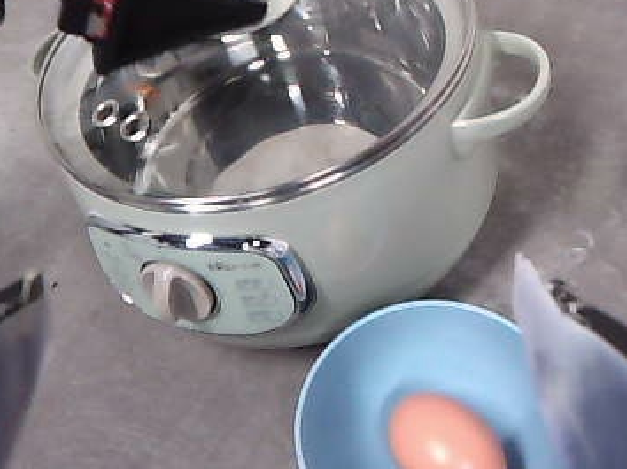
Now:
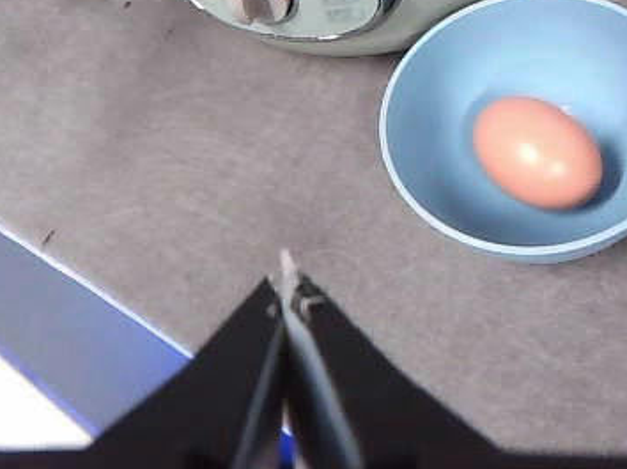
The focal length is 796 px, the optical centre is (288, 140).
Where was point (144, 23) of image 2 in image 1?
[69, 306]
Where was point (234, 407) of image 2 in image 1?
on the gripper
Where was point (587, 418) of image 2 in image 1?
out of view
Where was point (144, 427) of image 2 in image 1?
on the gripper
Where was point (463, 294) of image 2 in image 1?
out of view
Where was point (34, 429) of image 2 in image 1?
out of view
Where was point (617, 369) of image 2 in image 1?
out of view
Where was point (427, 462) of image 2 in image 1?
on the gripper
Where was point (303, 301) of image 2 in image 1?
on the gripper
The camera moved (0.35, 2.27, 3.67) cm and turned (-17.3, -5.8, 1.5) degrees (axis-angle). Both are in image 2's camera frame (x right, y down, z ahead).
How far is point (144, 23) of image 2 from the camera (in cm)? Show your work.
Match in image 1: (69, 306)
Lens distortion: small
Without the rotation = (69, 306) rotated by (17.3, 5.8, -1.5) degrees = (158, 66)
Parallax in y = 66 − 23 = 43 px
Pixels from centre = 66 − 140 = -74 px
Depth = (focal length × move down − pixels from centre × move ahead) / parallax = (796 × 2.27 − (-74) × 3.67) / 43 = (1806.92 − (-271.58)) / 43 = 2078.5 / 43 = 48.3 cm
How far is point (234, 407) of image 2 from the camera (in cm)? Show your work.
Match in image 1: it moves with the camera, so can't triangulate
Estimated depth ≈ 8.7 cm
